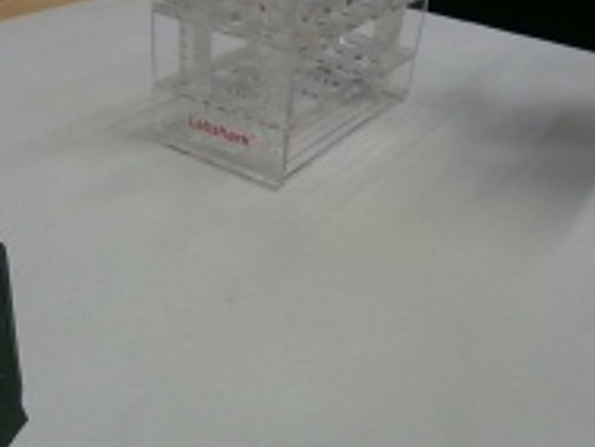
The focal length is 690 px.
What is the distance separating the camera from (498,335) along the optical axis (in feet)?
0.847

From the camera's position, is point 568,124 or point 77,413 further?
point 568,124

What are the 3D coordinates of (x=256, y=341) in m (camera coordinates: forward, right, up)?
(0.241, -0.015, -0.042)

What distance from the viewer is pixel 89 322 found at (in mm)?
240

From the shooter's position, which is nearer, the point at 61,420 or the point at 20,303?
the point at 61,420

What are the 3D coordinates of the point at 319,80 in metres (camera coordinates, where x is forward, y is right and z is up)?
(0.389, 0.012, 0.081)

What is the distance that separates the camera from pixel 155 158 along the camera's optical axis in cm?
34.5

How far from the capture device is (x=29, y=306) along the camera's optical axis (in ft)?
0.798

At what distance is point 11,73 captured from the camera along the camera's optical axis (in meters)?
0.417

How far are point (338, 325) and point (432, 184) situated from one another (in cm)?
12.8

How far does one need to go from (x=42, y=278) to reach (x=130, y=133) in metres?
0.130

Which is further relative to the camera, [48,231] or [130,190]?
[130,190]

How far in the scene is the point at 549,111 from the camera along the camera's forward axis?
1.484 ft

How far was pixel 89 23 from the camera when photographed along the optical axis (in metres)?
0.509

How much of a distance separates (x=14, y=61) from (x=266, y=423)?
1.066ft

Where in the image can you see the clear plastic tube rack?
[240,133]

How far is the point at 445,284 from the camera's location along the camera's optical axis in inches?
11.09

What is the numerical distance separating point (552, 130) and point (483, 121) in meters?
0.043
